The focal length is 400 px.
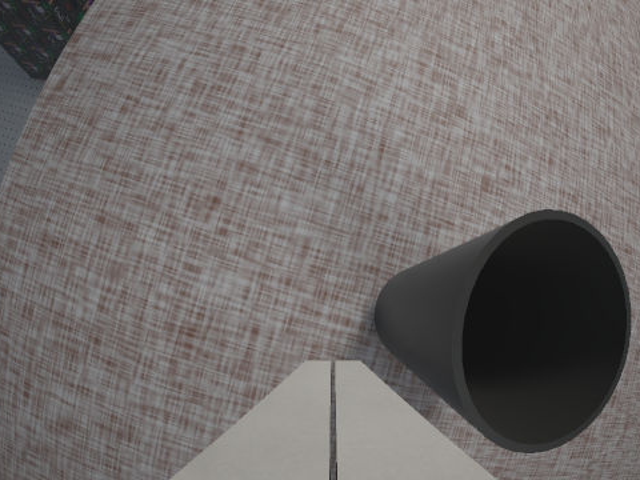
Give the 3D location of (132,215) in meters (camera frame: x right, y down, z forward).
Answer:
(-0.100, -0.013, 0.196)

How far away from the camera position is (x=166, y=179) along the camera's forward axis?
201mm

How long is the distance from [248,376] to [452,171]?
0.17m

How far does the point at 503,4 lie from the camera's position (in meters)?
0.25

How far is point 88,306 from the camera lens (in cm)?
18.6

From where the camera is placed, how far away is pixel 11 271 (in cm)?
18.0

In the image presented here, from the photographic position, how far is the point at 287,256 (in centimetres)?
20.6

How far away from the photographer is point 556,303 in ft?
0.47

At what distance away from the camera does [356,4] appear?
0.758ft

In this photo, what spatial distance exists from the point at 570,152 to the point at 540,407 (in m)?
0.20

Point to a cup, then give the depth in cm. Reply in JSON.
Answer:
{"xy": [515, 328], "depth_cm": 16.7}

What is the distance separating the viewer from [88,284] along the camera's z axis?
18.8 cm

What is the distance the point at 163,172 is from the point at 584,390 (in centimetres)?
21.9

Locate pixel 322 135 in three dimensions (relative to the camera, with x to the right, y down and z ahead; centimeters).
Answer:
(0.1, -5.8, 21.6)
